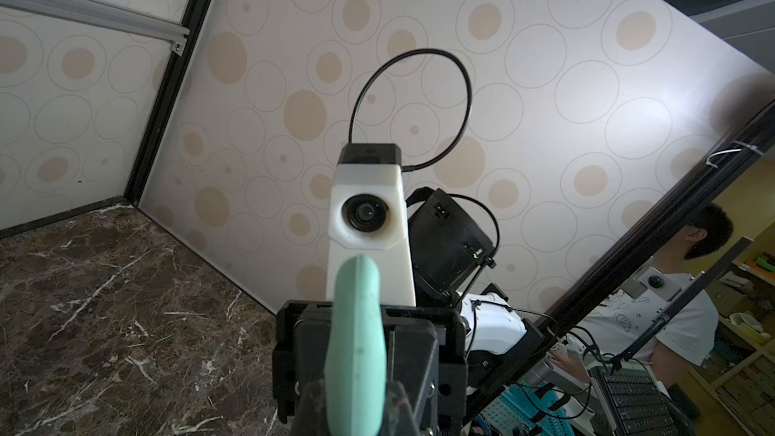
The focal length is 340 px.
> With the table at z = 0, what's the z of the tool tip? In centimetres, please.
The tips are 53.4 centimetres up.
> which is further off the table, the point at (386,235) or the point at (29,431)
It's the point at (386,235).
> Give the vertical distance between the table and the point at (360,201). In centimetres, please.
It's 55.6 centimetres up.
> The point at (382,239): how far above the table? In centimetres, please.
It's 54.7 centimetres up.
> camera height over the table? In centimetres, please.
The camera is at 60.8 centimetres.
